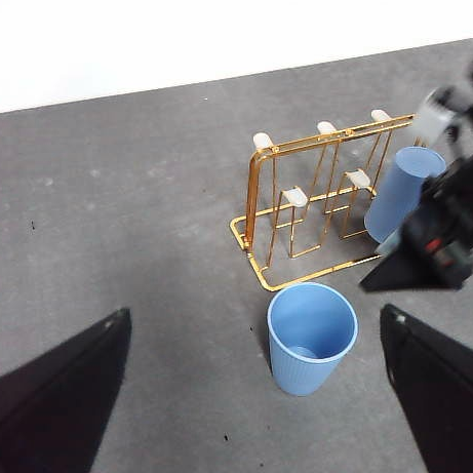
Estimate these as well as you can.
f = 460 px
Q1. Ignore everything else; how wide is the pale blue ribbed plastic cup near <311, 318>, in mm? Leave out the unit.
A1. 79

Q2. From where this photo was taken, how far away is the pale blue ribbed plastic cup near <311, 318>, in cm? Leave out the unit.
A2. 48.9

